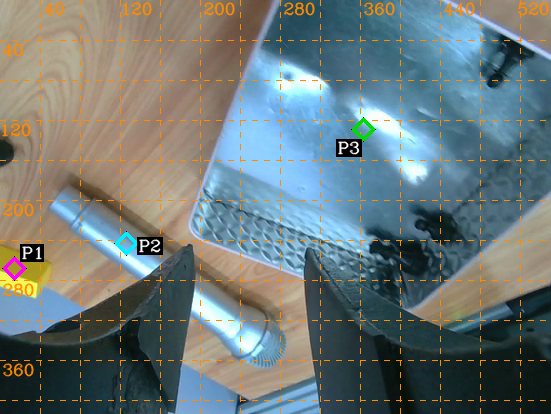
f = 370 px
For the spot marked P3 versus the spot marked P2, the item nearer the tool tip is the spot marked P3.
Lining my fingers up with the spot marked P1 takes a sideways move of twenty-one centimetres to the left.
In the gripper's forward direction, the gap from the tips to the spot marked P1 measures nine centimetres.
